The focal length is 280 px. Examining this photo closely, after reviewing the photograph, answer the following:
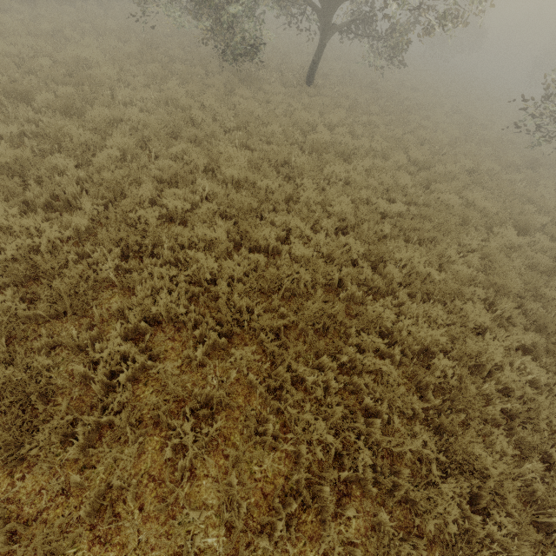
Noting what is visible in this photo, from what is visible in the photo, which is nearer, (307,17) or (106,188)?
(106,188)

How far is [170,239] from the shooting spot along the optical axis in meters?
5.14

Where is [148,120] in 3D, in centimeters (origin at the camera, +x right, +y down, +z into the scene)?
(-369, -448, 790)

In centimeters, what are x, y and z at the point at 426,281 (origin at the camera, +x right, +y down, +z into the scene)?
(311, 6, 584)

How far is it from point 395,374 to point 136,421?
3666 millimetres

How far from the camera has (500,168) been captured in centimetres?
1241

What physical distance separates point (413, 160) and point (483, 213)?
10.9 ft

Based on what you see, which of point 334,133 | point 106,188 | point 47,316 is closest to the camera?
point 47,316

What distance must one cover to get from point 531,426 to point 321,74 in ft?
64.2

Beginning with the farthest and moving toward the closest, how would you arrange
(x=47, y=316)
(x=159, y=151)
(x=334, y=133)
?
(x=334, y=133)
(x=159, y=151)
(x=47, y=316)

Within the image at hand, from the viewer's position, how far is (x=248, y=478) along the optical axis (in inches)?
131

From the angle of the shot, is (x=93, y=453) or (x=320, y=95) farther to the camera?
(x=320, y=95)

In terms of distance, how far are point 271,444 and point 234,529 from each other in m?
0.90

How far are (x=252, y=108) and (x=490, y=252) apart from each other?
8950 millimetres

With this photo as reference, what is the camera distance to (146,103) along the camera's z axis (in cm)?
888

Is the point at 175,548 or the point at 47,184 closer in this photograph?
the point at 175,548

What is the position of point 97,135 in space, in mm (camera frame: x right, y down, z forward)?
(-4648, -3685, 7168)

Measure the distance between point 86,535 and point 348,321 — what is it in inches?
163

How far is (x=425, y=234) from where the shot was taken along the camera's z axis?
7059mm

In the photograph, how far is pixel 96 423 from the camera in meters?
3.19

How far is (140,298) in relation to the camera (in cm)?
420

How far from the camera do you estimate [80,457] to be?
2.96 metres

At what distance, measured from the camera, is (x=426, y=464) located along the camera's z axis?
3854 millimetres
